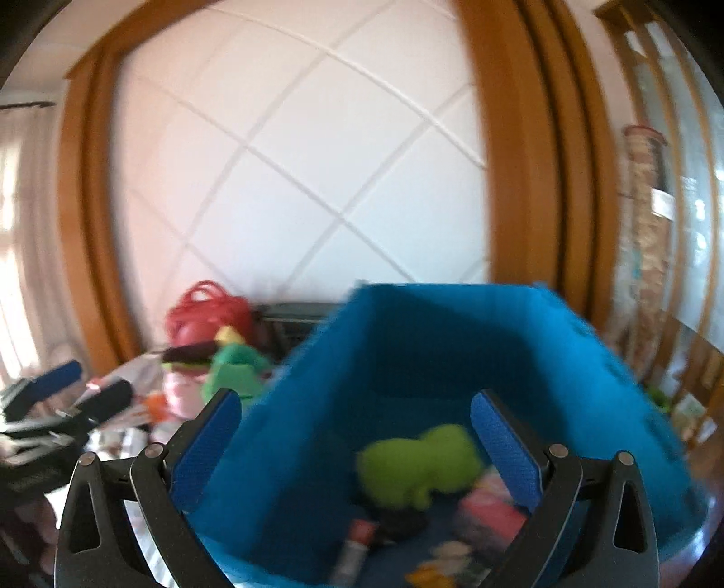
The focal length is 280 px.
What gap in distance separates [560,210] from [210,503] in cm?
92.0

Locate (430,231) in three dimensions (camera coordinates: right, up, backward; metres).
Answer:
(0.219, 0.229, -0.794)

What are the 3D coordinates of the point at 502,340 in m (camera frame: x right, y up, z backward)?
(0.317, -0.072, -0.548)

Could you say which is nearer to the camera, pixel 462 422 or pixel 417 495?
pixel 417 495

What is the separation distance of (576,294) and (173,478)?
952mm

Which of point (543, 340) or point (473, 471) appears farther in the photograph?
point (543, 340)

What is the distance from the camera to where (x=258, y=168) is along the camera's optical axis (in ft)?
2.510

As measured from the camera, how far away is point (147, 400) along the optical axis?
1.747 ft

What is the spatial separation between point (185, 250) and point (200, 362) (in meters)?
0.491

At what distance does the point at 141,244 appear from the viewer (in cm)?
88.1

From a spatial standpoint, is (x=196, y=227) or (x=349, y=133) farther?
(x=196, y=227)

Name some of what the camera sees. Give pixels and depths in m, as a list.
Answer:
- blue plastic bin (407,343): 0.609 m

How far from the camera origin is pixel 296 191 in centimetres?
78.6

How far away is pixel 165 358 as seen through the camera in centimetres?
58.2

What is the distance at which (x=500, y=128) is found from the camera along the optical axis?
56.5cm

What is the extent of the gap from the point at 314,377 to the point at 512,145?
748 mm

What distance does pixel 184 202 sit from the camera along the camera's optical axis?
815 millimetres

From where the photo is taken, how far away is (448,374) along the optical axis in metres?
0.604
